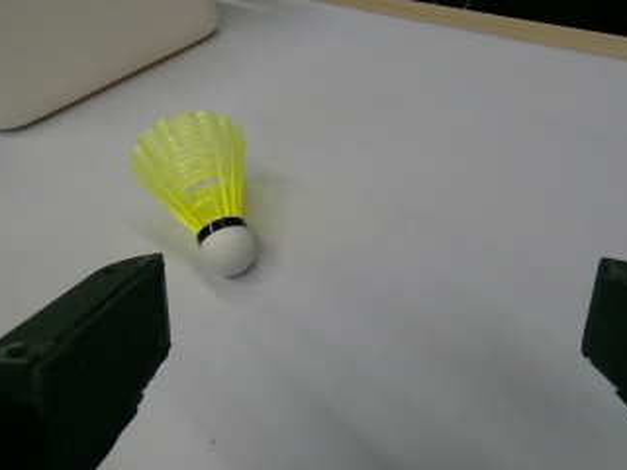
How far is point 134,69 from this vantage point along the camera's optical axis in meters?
0.396

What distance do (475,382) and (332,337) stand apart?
60mm

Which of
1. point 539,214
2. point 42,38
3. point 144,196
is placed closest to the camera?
point 539,214

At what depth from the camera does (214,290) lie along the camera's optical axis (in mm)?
215

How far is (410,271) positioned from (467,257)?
2.8cm

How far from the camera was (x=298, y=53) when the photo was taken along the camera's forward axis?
389mm

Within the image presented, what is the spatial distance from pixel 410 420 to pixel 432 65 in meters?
0.282

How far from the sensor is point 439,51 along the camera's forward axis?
355 millimetres

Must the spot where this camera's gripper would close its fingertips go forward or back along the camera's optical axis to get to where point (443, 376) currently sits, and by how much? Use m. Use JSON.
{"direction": "forward", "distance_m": 0.053}

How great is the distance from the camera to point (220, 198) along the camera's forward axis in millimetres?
217

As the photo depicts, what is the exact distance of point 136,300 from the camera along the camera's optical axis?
0.066 metres

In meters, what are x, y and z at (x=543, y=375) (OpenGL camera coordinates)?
(0.088, -0.054, -0.158)

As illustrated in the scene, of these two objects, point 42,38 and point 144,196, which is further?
point 42,38

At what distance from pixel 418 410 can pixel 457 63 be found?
11.09 inches

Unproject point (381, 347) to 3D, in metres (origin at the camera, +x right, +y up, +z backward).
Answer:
(0.029, -0.047, -0.178)

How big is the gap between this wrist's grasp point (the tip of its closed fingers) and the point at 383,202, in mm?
131

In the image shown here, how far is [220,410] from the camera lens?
0.172 m

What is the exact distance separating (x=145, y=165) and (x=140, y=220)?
0.049 meters

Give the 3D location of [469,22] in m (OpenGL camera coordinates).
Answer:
(0.156, 0.212, -0.416)

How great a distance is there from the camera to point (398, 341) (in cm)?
17.8

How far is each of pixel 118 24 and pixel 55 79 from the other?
0.070 metres

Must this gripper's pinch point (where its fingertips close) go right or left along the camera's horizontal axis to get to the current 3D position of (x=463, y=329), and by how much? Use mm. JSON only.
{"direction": "right", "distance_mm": 49}

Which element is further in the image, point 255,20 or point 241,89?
point 255,20

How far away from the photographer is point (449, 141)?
26.6 centimetres

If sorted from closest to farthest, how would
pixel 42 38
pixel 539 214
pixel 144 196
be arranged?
pixel 539 214, pixel 144 196, pixel 42 38

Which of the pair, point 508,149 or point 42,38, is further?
point 42,38

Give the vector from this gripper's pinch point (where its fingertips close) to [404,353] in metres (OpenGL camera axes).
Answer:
(0.024, -0.042, -0.062)
